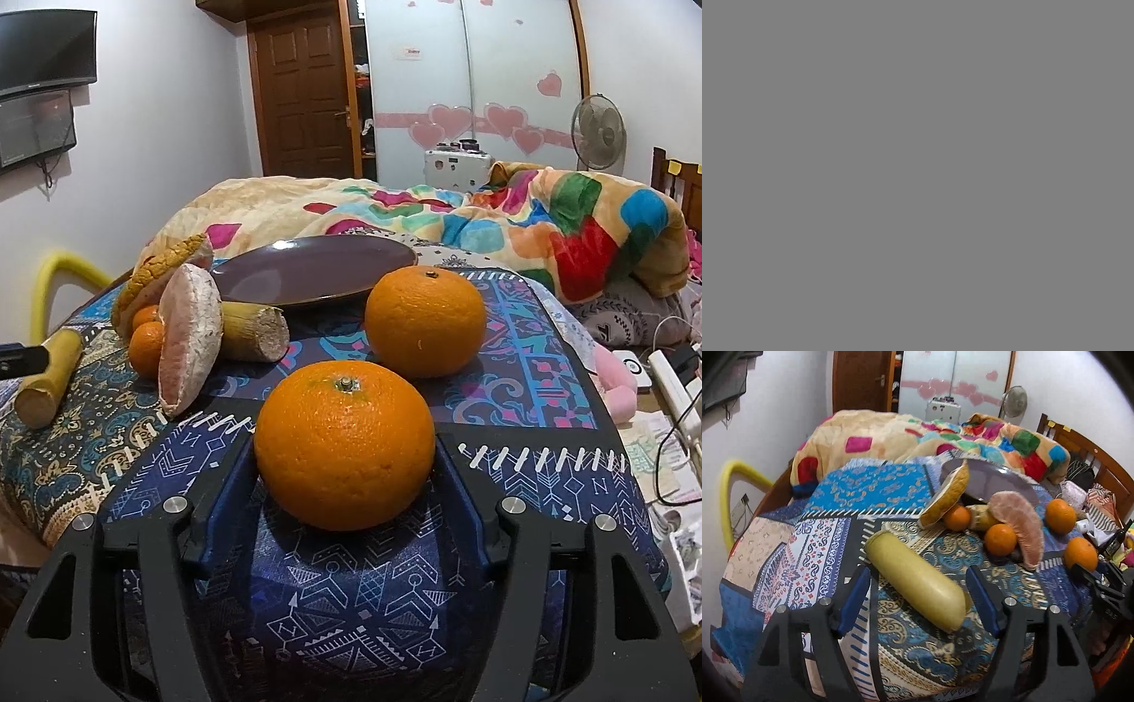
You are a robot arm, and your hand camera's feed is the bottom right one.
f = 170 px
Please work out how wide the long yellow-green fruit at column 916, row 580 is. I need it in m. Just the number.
0.034

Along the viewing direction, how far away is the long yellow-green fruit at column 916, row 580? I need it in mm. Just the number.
117

